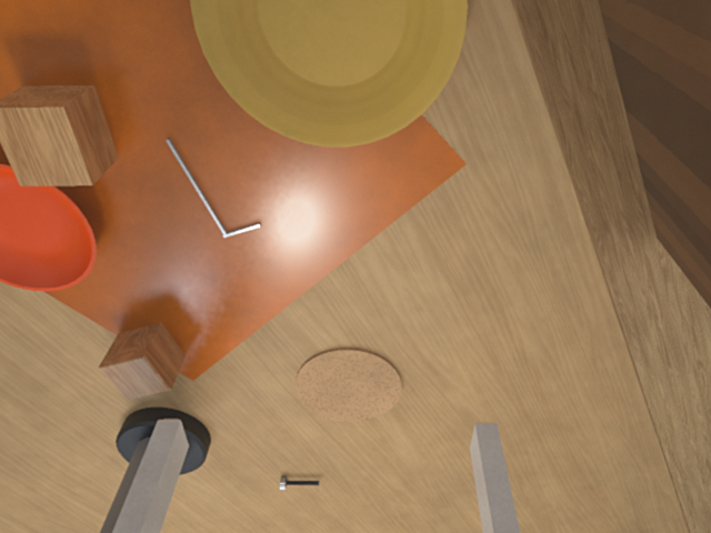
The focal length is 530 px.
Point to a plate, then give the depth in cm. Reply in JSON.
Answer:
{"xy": [332, 62], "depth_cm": 33.7}

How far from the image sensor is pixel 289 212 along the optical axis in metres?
0.408

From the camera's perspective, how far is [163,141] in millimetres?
379

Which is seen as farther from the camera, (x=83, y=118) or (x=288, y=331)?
(x=288, y=331)

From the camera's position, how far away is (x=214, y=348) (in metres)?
0.495

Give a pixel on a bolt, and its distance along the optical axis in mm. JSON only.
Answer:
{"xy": [286, 482], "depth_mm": 604}

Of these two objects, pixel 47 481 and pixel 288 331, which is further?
pixel 47 481

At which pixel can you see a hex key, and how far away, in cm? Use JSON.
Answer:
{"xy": [204, 198], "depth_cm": 40.0}

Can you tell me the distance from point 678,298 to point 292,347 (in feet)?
5.024

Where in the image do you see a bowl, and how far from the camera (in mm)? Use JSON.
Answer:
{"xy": [13, 228], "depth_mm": 422}

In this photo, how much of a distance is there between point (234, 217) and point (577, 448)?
43.3 centimetres

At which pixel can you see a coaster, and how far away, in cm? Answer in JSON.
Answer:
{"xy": [348, 384], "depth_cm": 51.2}

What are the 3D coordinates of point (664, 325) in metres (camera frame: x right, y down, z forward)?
(0.999, 0.192, 1.667)

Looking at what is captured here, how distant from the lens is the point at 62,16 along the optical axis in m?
0.334

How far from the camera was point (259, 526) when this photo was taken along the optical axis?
2.224 feet

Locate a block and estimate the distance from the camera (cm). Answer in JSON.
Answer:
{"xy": [53, 134], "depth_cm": 33.6}

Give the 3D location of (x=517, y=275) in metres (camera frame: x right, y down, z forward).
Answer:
(0.134, 0.008, 0.434)

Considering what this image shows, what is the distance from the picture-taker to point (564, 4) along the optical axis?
1.142 meters

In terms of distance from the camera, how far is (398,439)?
566mm

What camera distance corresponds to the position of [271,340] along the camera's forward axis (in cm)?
48.7

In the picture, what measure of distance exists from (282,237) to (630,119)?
115.2cm

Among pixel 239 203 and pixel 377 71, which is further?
pixel 239 203

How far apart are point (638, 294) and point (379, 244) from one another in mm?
1457
